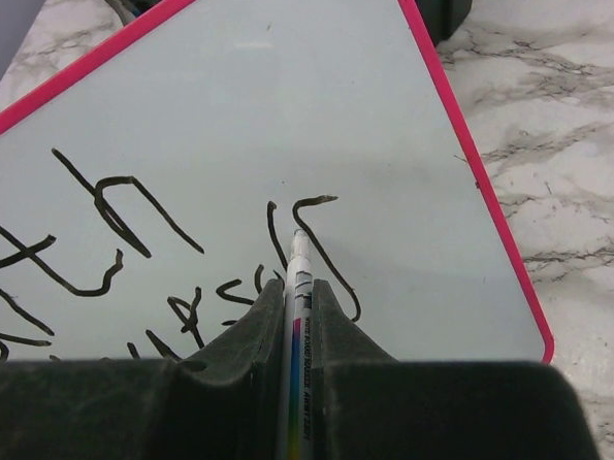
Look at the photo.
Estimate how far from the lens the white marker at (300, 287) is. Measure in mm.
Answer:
Looks like 144 mm.
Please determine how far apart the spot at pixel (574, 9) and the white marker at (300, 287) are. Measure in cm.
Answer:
They're about 38.8 cm apart.
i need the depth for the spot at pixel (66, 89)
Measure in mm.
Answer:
155 mm, roughly.
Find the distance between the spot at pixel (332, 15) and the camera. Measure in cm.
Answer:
Somewhere near 15.7 cm.
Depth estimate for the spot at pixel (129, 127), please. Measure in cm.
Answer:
Maybe 16.3 cm.
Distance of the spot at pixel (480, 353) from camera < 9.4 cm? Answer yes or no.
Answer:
no
